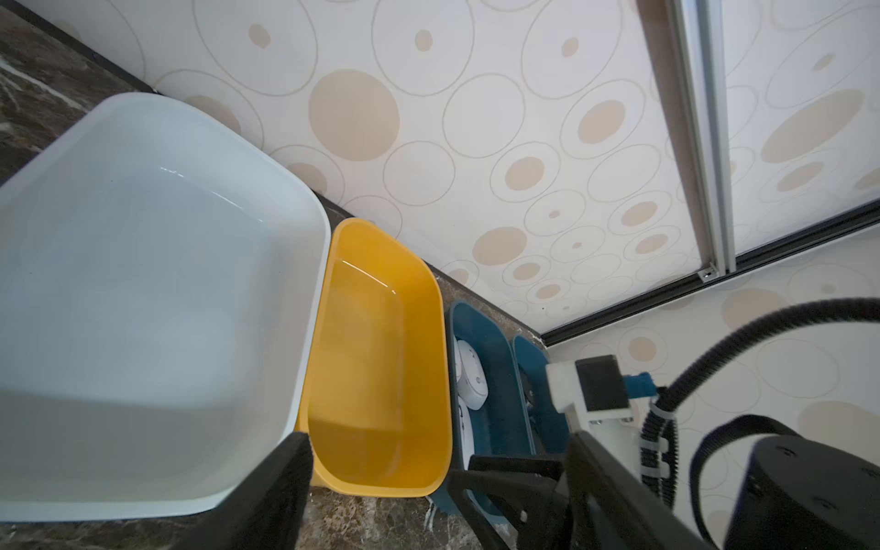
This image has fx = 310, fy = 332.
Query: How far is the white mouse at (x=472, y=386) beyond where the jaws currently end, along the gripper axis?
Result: 10 inches from the fingertips.
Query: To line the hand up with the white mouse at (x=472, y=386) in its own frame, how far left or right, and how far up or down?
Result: It's 2 inches right and 9 inches down in the gripper's frame.
